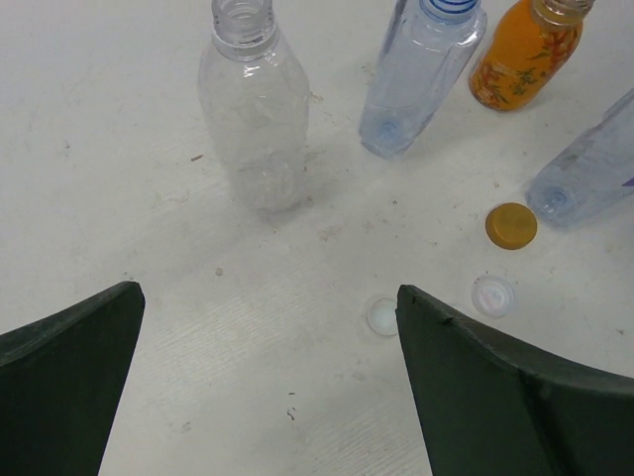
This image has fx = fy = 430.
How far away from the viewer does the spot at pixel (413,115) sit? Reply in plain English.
The camera is separated from the spot at pixel (413,115) by 33.0 cm.

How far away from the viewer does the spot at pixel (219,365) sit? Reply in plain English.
The camera is separated from the spot at pixel (219,365) by 34.3 cm.

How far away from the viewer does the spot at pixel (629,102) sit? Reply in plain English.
The camera is separated from the spot at pixel (629,102) by 27.6 cm.

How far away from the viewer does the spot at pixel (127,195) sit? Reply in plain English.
The camera is separated from the spot at pixel (127,195) by 37.6 cm.

